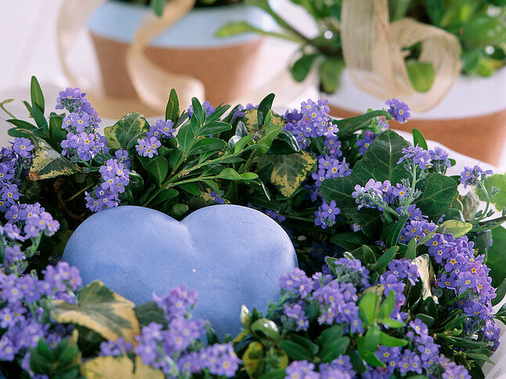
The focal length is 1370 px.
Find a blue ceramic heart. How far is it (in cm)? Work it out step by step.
Pixel: (187, 257)
Endpoints: (66, 244), (293, 266)
Apparent size = √((293 − 66)² + (266 − 244)²) = 228 px
Actual size ≈ 8.7 cm
Depth = focal length × actual size ÷ apparent size = 1370 × 8.7 ÷ 228 = 52.3 cm
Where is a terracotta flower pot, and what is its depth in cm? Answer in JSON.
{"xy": [455, 113], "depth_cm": 75.6}
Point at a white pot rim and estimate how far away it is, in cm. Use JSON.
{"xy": [454, 101], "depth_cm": 75.5}
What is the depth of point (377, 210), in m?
0.54
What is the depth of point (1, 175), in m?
0.54
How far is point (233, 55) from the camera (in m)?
0.92
